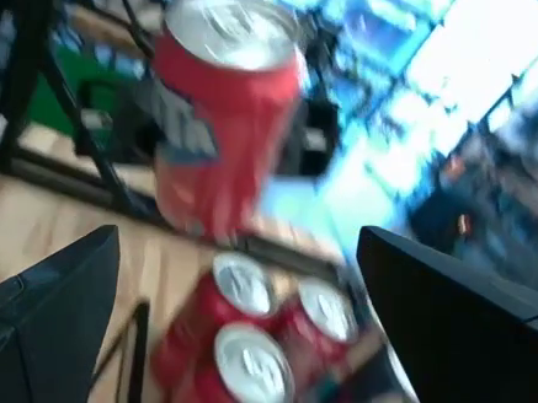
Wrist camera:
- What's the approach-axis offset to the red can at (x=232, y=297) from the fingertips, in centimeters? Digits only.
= 14.2
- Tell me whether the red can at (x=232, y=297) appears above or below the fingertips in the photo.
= below
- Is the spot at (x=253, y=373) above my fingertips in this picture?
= no
